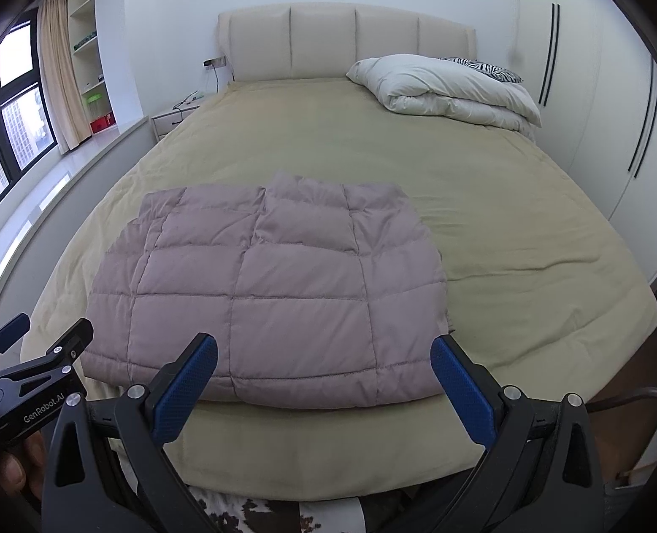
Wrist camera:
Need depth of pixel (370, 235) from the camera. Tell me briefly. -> That's 30.0 cm.
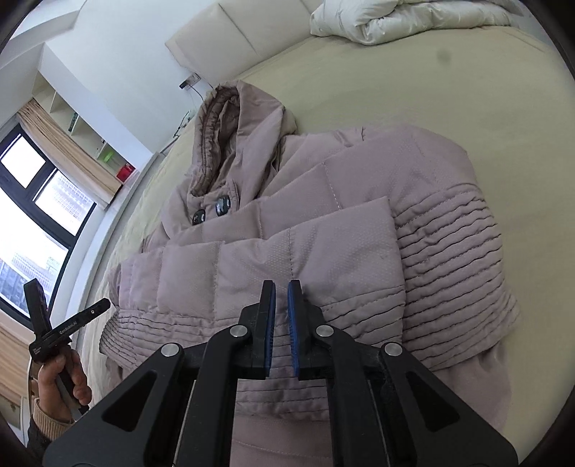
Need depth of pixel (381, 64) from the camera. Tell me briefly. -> That's 43.4 cm.
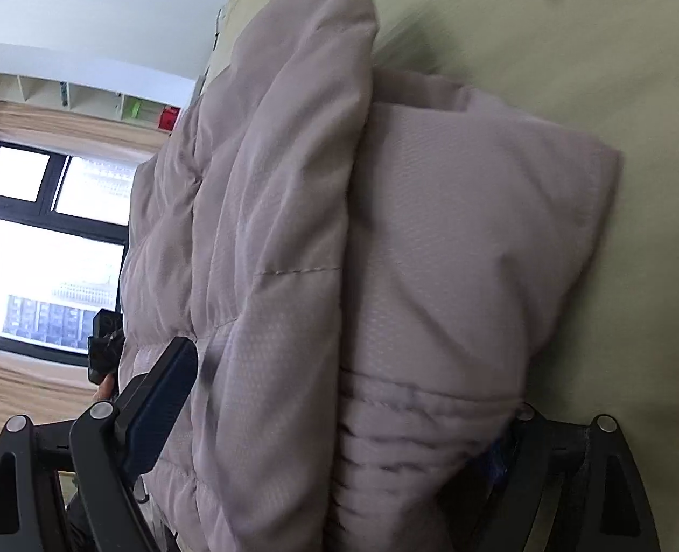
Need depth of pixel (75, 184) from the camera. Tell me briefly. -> That's 192.5 cm.
